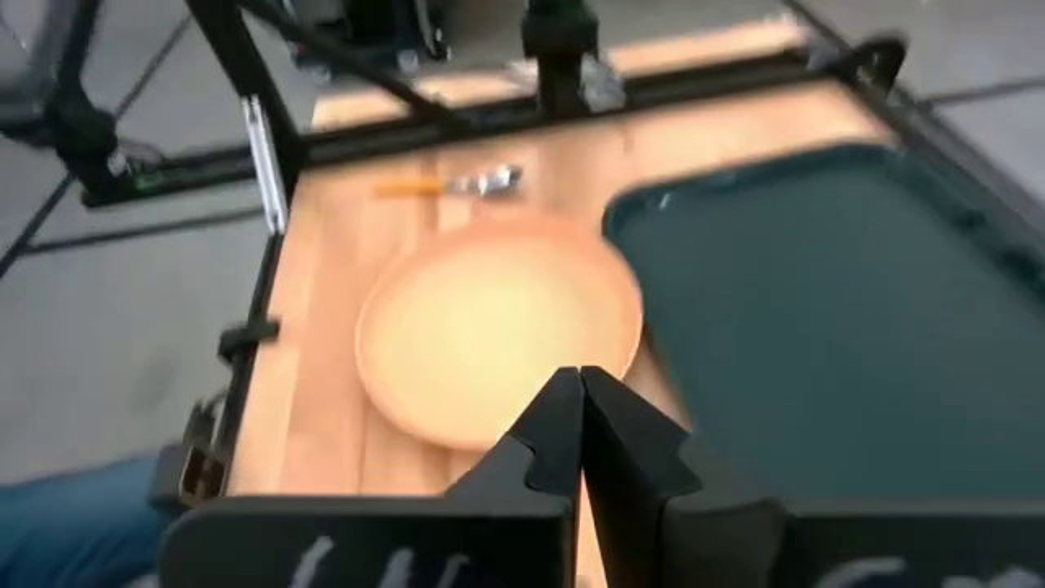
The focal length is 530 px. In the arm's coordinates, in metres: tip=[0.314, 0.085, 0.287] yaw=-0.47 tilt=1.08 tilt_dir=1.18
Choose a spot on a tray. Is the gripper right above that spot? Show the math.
Tray: pixel (846, 320)
Going straight down, the gripper lands: below the picture
Offset right in the picture ≈ 0.218 m
Offset up in the picture ≈ 0.218 m
Picture right, in the arm's axes = (cos(yaw), sin(yaw)) = (cos(-0.47), sin(-0.47)) = (0.892, -0.453)
Picture up, in the arm's axes = (-sin(yaw), cos(yaw)) = (0.453, 0.892)
Move = offset right × picture right + offset up × picture up = 0.218 × (0.892, -0.453) + 0.218 × (0.453, 0.892) = (0.293, 0.096) m
Target = tip + move = (0.314, 0.085) + (0.293, 0.096) = (0.607, 0.181) m
Distance to move = √(0.293² + 0.096²) = 0.308 m
Lined up (within 0.02 m)? 0.308 ≥ 0.02, so no
